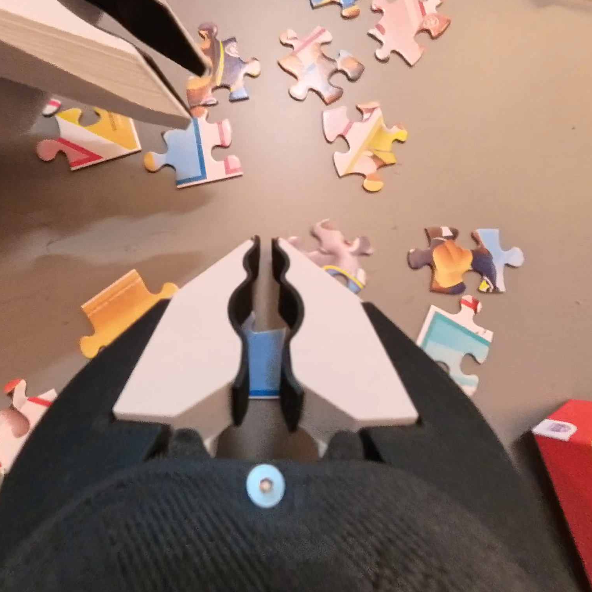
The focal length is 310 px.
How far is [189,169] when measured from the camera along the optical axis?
0.157 m

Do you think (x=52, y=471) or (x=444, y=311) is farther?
(x=444, y=311)

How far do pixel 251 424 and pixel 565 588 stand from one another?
0.122 m

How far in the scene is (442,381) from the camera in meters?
0.077

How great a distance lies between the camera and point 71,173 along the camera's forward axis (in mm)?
150

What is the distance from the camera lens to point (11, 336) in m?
0.143

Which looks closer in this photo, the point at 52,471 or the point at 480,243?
the point at 52,471

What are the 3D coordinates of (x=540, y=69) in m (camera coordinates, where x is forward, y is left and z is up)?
(0.186, -0.140, 0.133)

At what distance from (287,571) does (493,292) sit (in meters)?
0.170

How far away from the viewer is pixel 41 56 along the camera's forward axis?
6.9 centimetres

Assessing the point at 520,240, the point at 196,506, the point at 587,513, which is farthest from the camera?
the point at 520,240

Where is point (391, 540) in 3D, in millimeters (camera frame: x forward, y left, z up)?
(49, -13, -34)

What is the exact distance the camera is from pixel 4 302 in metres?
0.143

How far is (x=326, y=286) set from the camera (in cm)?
10.2

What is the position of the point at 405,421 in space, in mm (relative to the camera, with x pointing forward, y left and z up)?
(68, -21, -25)

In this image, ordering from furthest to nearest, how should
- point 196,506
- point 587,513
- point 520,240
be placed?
point 520,240
point 587,513
point 196,506

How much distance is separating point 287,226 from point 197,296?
0.083 m

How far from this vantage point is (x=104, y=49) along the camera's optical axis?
0.077 meters

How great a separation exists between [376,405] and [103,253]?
147 millimetres

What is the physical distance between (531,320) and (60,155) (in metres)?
0.261

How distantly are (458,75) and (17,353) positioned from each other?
10.95 inches

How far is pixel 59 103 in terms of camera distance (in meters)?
0.150

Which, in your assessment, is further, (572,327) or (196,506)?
(572,327)
